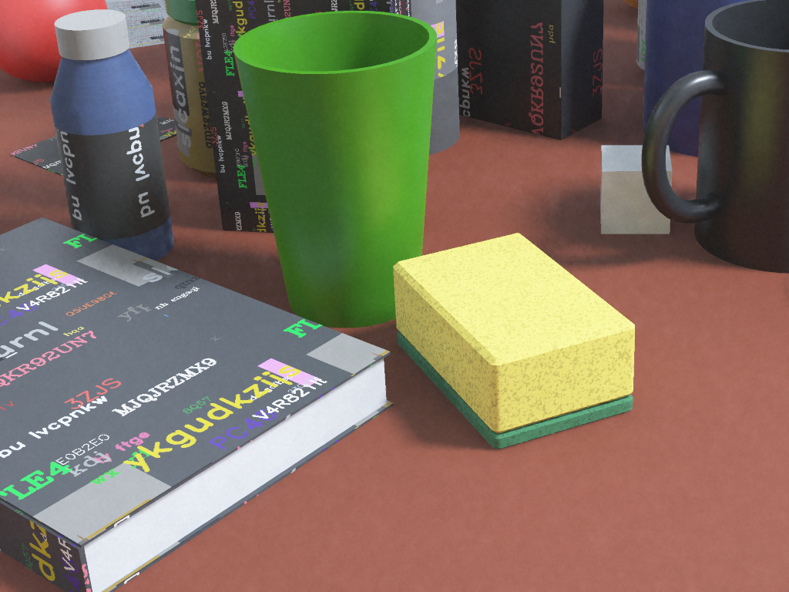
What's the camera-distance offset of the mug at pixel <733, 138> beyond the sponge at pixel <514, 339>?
9.7 centimeters.
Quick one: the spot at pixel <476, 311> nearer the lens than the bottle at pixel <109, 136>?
Yes.
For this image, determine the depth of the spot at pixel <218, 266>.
63.3 centimeters.
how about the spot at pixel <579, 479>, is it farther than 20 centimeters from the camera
Yes.
